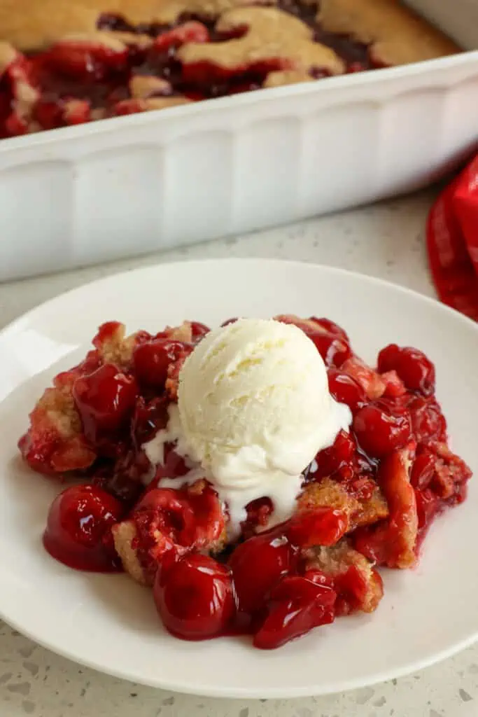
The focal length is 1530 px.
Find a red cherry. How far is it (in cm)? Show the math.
Pixel: (184, 515)
Endpoints: (138, 502), (223, 528)
Span in pixels = √((223 − 138)² + (528 − 502)²) = 89 px
Real span ≈ 2.6 cm
Depth = focal length × real span / span in pixels = 1530 × 2.6 / 89 = 44.7 cm
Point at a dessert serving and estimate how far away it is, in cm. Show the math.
Pixel: (244, 470)
Endpoints: (26, 458), (467, 480)
Span in pixels = √((467 − 26)² + (480 − 458)²) = 442 px
Real span ≈ 13.2 cm
Depth = focal length × real span / span in pixels = 1530 × 13.2 / 442 = 45.7 cm
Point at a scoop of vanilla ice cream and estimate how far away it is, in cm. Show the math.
Pixel: (256, 402)
Endpoints: (251, 485), (260, 319)
Span in pixels = √((260 − 251)² + (485 − 319)²) = 166 px
Real span ≈ 5.0 cm
Depth = focal length × real span / span in pixels = 1530 × 5.0 / 166 = 46.1 cm
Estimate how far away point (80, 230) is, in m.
0.591
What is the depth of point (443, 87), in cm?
61.3
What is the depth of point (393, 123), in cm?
61.5
